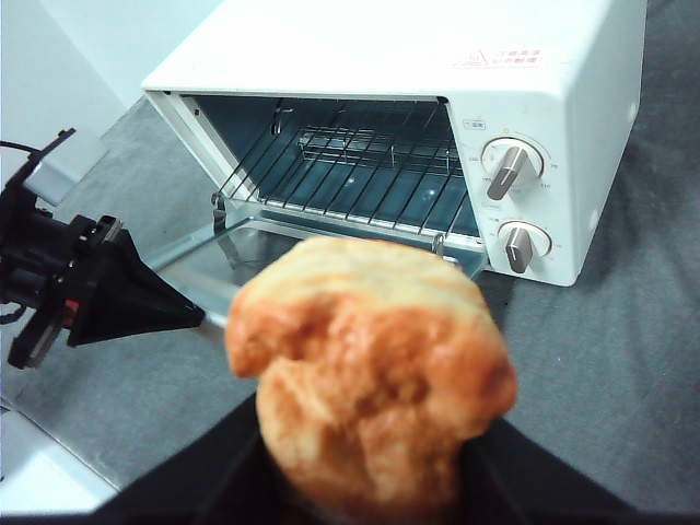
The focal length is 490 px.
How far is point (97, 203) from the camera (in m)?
0.746
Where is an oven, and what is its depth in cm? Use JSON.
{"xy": [546, 108], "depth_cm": 25.3}
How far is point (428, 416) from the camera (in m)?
0.078
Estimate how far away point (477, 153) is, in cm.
30.1
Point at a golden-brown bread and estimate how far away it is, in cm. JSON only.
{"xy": [372, 371], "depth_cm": 7.5}
